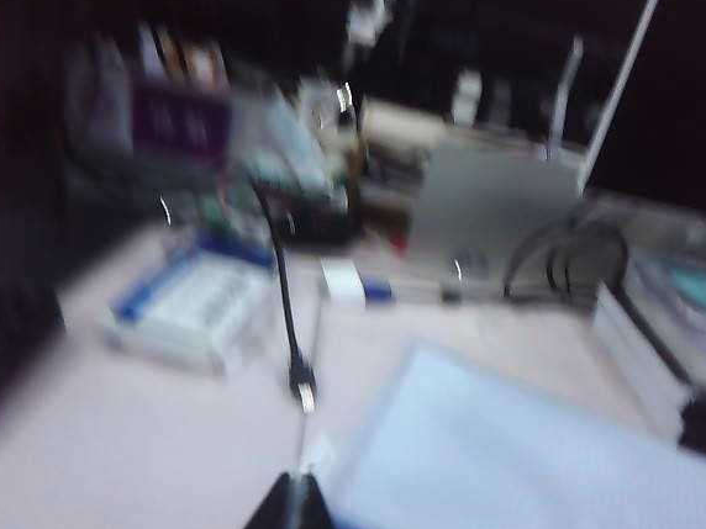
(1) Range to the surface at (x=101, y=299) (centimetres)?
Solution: 50.9 centimetres
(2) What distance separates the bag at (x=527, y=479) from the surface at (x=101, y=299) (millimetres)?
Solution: 391 millimetres
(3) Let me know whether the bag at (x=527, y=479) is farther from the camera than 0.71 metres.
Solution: no
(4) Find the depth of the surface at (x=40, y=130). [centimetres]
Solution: 57.1 centimetres
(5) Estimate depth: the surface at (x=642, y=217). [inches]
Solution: 25.0 inches
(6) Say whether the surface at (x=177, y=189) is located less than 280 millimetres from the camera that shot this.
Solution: no
